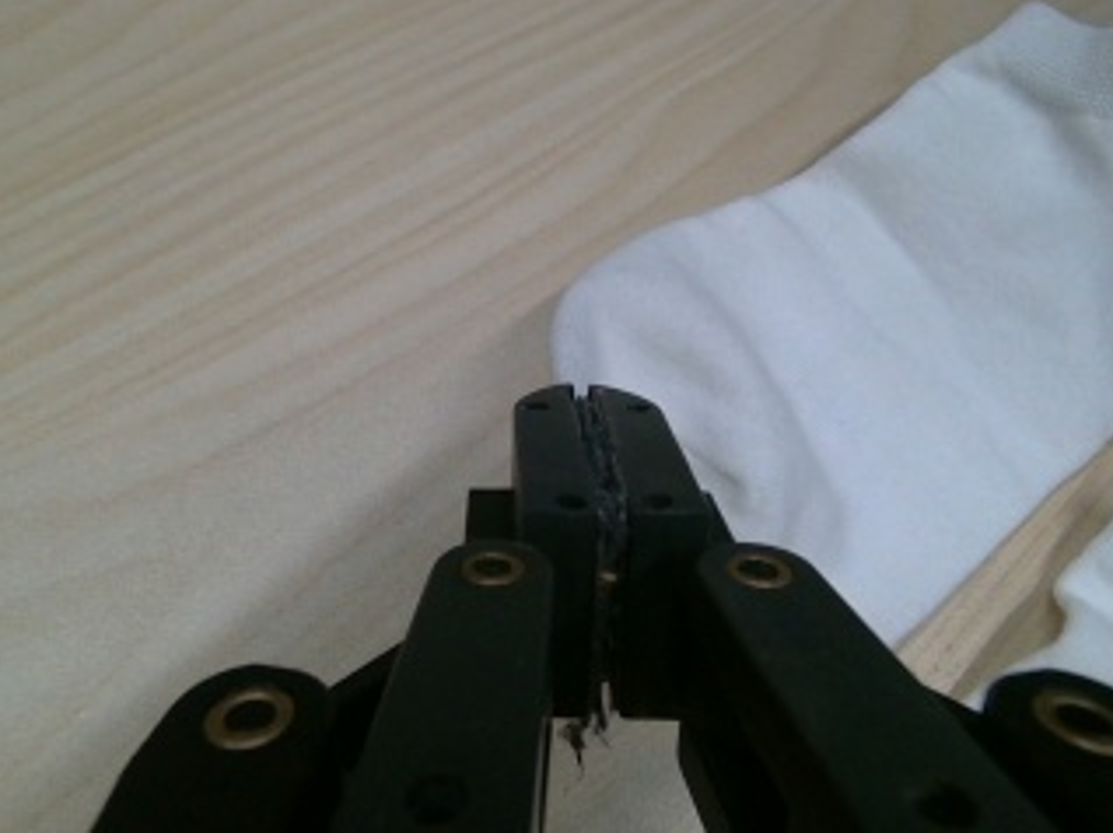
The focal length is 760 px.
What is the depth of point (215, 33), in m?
0.175
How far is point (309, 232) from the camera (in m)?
0.153
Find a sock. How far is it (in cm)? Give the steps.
Location: (897, 334)
Opposite edges: (837, 148), (1087, 458)
Size in the image = √((1087 − 837)² + (458 − 148)²) = 398 px
Real size ≈ 8.6 cm
Depth = focal length × real size / size in the image = 760 × 8.6 / 398 = 16.4 cm
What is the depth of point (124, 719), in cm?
10.9
